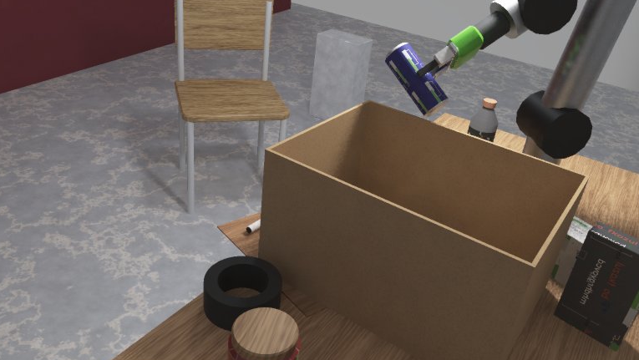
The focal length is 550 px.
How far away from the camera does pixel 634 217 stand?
120.0 cm

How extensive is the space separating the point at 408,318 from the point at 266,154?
308 millimetres

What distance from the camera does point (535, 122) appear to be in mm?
1069

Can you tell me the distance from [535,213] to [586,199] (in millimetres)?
423

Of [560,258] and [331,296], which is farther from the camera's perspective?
[560,258]

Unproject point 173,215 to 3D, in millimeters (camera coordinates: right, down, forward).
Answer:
(-623, 149, 2349)

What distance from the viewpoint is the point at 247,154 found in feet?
9.499

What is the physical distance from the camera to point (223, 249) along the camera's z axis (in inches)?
85.90

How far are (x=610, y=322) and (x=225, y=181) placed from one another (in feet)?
6.642

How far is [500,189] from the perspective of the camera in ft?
3.057

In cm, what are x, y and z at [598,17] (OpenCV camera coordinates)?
(49.3, -28.6, 96.5)

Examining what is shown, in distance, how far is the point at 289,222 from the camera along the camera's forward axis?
2.728ft

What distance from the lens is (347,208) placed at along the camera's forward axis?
0.755m

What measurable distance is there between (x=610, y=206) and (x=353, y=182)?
604 mm

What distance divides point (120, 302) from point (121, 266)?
198mm

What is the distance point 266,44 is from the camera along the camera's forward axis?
8.150ft

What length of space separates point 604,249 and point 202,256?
5.254 ft

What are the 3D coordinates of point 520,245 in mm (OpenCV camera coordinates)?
(348, 113, 947)

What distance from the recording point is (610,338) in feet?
2.736
